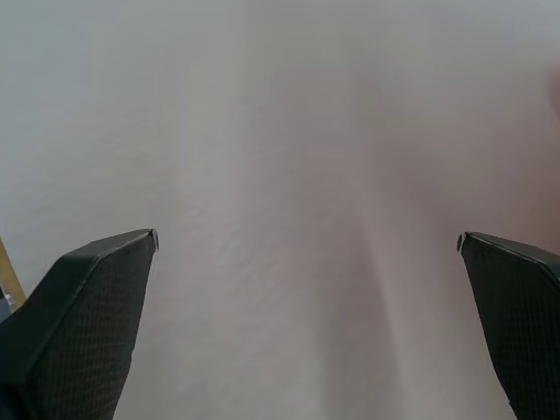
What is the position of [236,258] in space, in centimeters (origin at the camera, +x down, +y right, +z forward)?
(1.5, -1.4, 13.8)

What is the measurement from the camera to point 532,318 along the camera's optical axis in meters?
0.071

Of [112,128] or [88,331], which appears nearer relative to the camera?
[88,331]

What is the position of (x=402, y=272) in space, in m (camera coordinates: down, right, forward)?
(0.020, 0.040, 0.141)

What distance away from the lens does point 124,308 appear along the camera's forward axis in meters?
0.081

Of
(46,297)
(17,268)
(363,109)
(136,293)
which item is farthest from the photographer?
(363,109)

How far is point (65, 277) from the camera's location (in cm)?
6.8

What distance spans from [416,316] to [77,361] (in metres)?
0.101

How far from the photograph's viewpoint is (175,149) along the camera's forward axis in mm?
160

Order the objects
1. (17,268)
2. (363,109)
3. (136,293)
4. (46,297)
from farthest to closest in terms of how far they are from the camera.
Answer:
(363,109), (17,268), (136,293), (46,297)

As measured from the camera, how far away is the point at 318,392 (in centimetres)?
11.8

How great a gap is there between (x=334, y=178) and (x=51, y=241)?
0.097m

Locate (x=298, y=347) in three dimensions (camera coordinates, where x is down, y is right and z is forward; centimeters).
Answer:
(4.0, 0.5, 12.4)

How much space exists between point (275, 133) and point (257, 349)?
0.277ft

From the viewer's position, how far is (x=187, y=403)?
111 millimetres

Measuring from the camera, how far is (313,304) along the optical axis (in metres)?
0.132

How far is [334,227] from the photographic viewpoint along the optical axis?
0.149 m

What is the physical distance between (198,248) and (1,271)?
0.057m

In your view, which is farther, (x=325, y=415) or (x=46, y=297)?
(x=325, y=415)

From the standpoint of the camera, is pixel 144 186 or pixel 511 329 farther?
pixel 144 186

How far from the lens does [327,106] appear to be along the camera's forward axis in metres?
0.182

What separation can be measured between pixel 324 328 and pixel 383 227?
4.4 cm

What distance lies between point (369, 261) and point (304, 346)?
36mm
